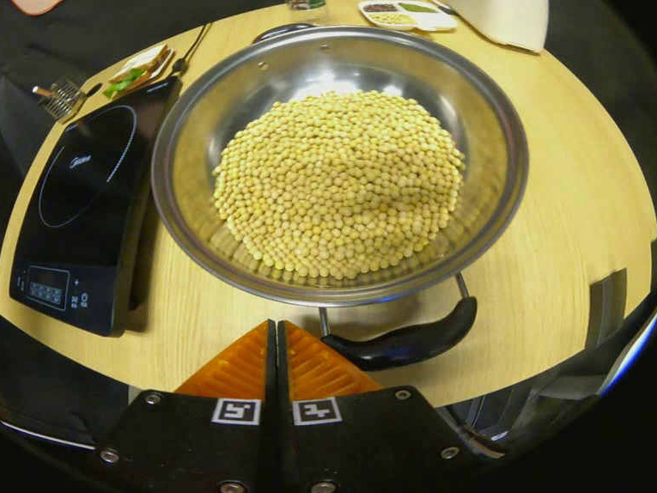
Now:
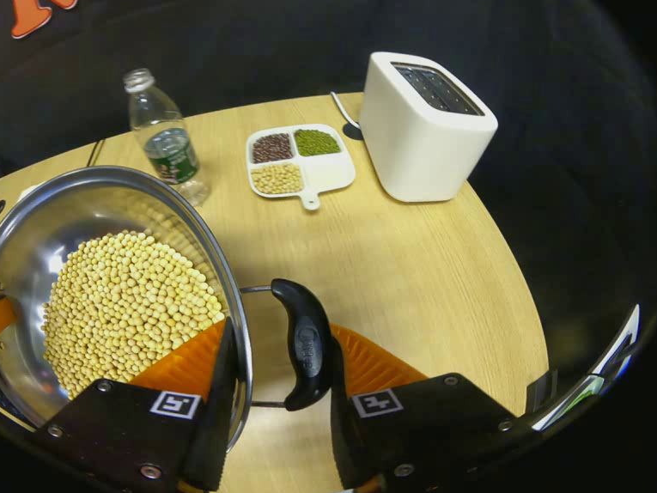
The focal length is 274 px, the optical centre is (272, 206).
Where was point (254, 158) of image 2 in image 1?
[368, 11]
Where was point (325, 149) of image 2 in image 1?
[427, 11]
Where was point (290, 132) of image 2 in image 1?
[394, 3]
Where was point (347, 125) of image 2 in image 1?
[438, 6]
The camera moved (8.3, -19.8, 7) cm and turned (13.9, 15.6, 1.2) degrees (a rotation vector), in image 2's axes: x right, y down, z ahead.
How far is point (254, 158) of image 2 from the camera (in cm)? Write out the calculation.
Match in image 1: (368, 11)
Lens distortion: too large to triangulate
Depth by eye ~ 36.8 cm
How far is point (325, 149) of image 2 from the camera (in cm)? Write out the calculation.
Match in image 1: (427, 11)
Lens distortion: too large to triangulate
Depth by eye ~ 36.4 cm
